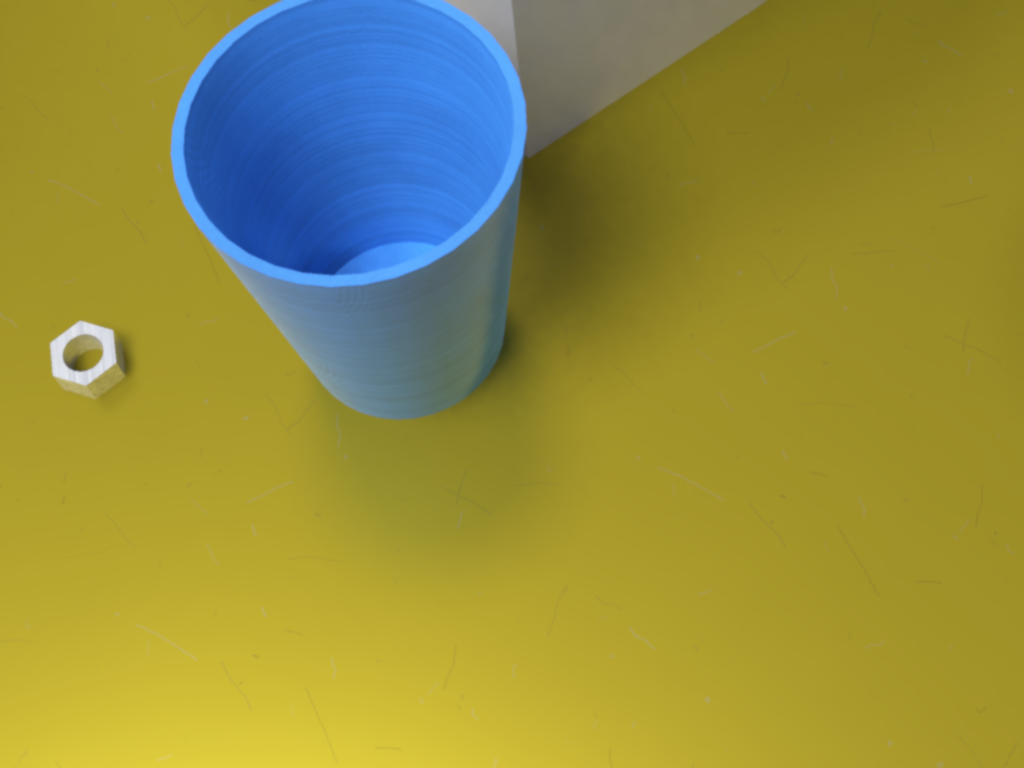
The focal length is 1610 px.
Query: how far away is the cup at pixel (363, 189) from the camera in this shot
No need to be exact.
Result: 48 centimetres
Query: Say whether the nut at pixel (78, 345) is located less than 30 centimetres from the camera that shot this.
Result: no
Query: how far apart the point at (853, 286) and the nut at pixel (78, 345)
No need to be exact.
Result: 24 centimetres
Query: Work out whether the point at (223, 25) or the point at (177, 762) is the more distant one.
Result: the point at (223, 25)
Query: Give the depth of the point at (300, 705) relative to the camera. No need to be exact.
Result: 45 centimetres
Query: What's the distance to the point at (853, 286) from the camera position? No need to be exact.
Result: 49 centimetres
